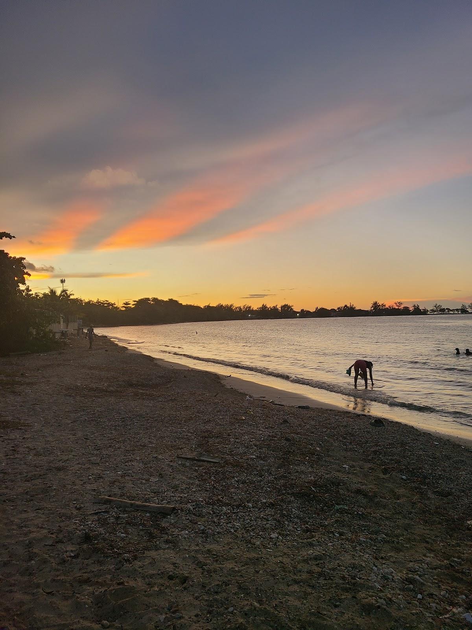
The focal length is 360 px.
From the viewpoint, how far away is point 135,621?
401cm

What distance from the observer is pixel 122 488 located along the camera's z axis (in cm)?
712

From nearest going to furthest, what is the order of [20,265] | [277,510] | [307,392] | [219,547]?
1. [219,547]
2. [277,510]
3. [307,392]
4. [20,265]

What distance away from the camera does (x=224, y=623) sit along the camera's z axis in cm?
408

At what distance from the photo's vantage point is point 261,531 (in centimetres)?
600

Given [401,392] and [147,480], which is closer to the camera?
[147,480]

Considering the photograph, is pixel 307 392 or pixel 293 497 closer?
pixel 293 497

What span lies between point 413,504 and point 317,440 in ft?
13.7

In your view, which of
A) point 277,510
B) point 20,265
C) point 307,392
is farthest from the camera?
point 20,265

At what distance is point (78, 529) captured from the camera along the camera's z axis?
5.67 m

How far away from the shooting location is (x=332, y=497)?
24.4 ft

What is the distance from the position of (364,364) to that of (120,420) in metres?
16.8

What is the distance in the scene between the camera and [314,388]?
24.7 metres

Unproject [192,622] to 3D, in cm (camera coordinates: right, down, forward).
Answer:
(-49, 340, 404)

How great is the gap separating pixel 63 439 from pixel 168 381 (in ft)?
43.7

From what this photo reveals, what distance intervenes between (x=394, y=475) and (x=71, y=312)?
80059 millimetres

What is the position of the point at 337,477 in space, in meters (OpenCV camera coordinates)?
(2.37, 3.78, 8.49)

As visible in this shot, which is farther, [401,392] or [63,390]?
[401,392]

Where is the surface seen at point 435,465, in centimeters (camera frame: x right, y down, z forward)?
(535, 403, 980)

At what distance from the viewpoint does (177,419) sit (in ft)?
43.5

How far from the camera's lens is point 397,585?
16.0 feet

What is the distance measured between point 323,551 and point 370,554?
0.73 metres

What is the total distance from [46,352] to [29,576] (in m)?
36.7
